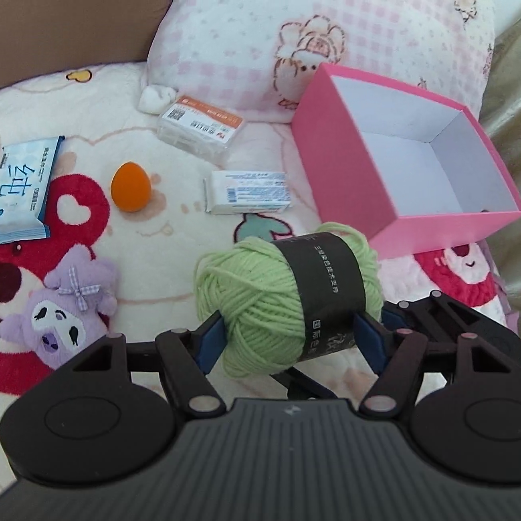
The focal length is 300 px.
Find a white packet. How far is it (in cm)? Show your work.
Position in the image: (248, 192)
Edges: (205, 193), (288, 188)
Span in pixels = sqrt((288 - 205)**2 + (193 - 188)**2) = 83 px
Real span ~ 8.5 cm
Depth = focal length * real span / span in pixels = 300 * 8.5 / 83 = 30.7 cm
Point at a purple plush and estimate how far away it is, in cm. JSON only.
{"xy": [63, 317], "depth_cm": 16.7}
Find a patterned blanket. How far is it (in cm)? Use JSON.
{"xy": [147, 260], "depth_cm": 24.5}
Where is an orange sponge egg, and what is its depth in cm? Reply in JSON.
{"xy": [130, 186], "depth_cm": 23.4}
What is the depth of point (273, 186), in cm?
30.2
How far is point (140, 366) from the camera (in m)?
0.086
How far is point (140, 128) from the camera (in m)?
0.289
